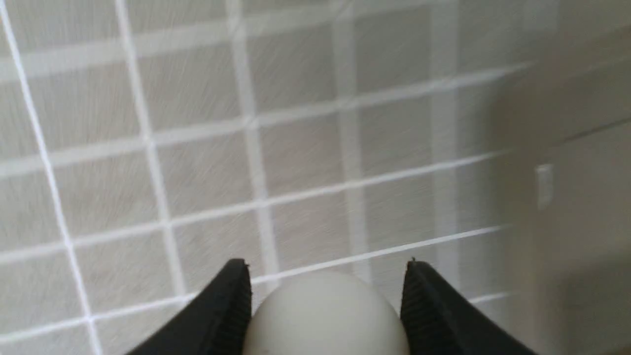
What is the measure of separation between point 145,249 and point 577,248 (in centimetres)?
24.3

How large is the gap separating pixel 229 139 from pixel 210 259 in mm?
66

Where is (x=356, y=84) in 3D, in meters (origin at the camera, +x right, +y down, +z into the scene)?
(0.020, -0.051, 0.231)

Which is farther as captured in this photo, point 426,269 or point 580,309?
point 580,309

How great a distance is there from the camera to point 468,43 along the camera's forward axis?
23.3 cm

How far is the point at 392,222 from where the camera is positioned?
0.249 m

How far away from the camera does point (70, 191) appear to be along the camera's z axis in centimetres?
22.5

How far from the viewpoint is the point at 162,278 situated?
24.0 centimetres

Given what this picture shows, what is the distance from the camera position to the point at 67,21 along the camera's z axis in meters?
0.208

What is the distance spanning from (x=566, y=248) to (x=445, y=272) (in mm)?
72

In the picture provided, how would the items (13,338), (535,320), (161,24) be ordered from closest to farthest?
(161,24) → (13,338) → (535,320)

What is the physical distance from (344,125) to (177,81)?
0.286 ft

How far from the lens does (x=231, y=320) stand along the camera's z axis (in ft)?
0.311

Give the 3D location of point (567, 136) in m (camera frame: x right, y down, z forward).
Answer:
(0.138, -0.026, 0.247)

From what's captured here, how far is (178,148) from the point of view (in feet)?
0.746

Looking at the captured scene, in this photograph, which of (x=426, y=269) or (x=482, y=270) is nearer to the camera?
(x=426, y=269)

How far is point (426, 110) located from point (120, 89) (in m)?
0.156

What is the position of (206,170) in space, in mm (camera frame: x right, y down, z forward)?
(-58, -6, 232)

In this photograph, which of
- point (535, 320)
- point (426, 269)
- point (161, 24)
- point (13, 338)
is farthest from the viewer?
point (535, 320)

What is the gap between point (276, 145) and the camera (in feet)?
0.764

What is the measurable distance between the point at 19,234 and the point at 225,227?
102mm

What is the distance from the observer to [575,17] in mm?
236

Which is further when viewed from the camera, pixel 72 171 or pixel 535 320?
pixel 535 320
